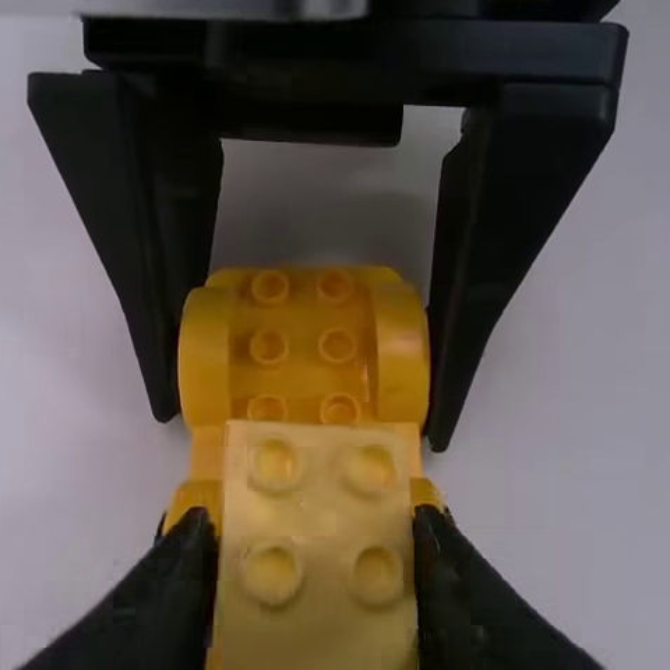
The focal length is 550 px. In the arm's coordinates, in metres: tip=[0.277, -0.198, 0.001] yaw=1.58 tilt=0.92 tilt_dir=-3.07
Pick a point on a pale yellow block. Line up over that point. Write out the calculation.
Pale yellow block: at (320, 539)
Going straight down, the gripper lands at: (306, 538)
Offset right in the image ~ 0.003 m
Offset up in the image ~ -0.001 m
Image right, in the arm's axes = (cos(yaw), sin(yaw)) = (cos(1.58), sin(1.58)) = (-0.009, 1.000)
Image up, in the arm's axes = (-sin(yaw), cos(yaw)) = (-1.000, -0.009)
Move = offset right * image right + offset up * image up = 0.003 * (-0.009, 1.000) + (-0.001) * (-1.000, -0.009) = (0.001, 0.003) m
Goal = tip + move = (0.277, -0.198) + (0.001, 0.003) = (0.278, -0.195) m
Length of the move = sqrt(0.001**2 + 0.003**2) = 0.003 m
Already lined up (within 0.02 m)? 0.003 < 0.02, so yes
